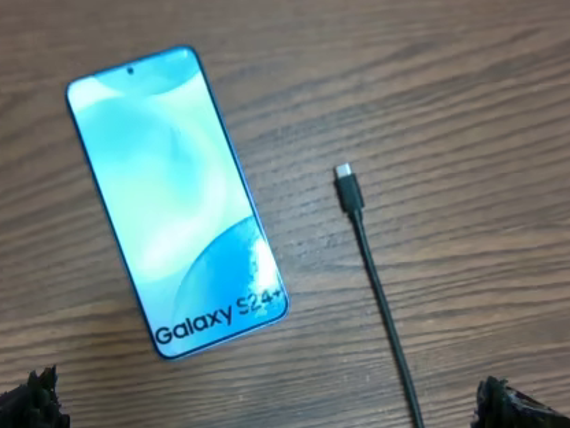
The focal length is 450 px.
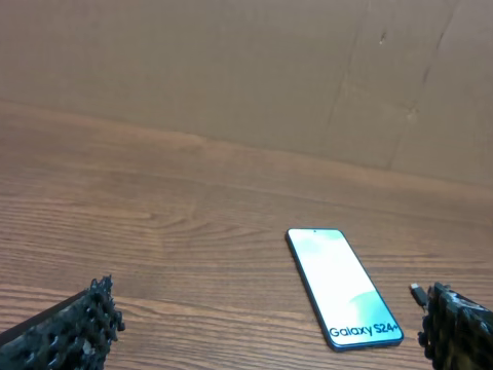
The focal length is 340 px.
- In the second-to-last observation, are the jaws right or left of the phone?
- Right
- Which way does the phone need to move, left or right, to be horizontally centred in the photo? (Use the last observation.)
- Left
